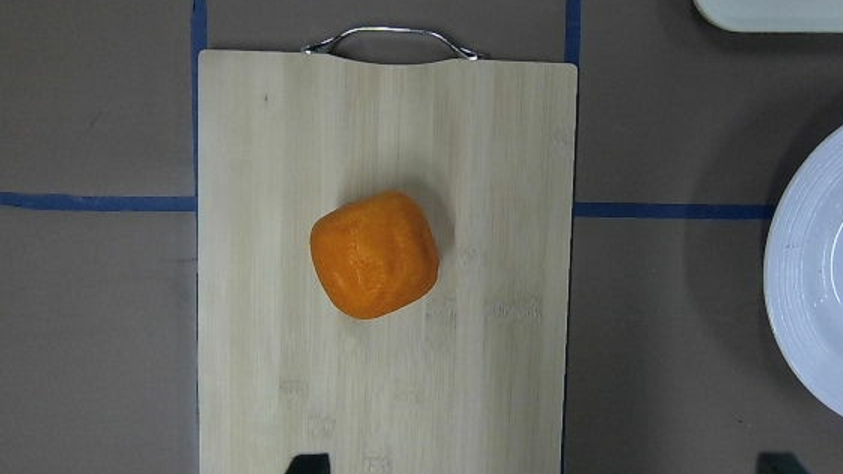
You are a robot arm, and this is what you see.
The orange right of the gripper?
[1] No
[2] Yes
[1] No
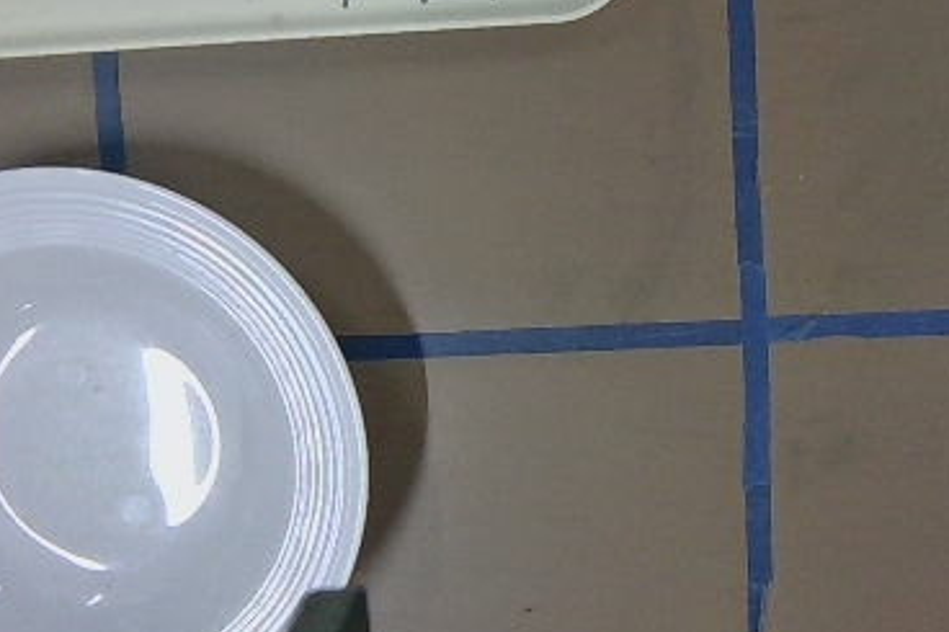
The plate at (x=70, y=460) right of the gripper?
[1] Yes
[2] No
[2] No
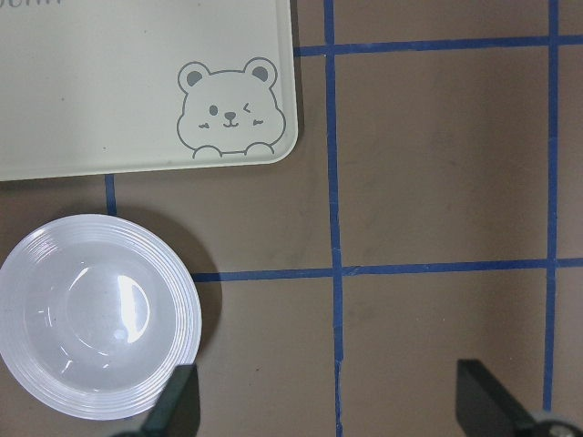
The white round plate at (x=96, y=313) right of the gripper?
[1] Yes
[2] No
[2] No
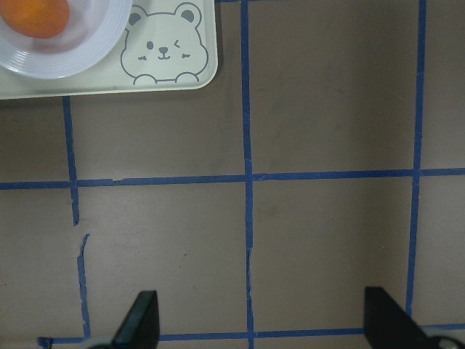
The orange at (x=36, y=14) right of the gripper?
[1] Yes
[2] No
[2] No
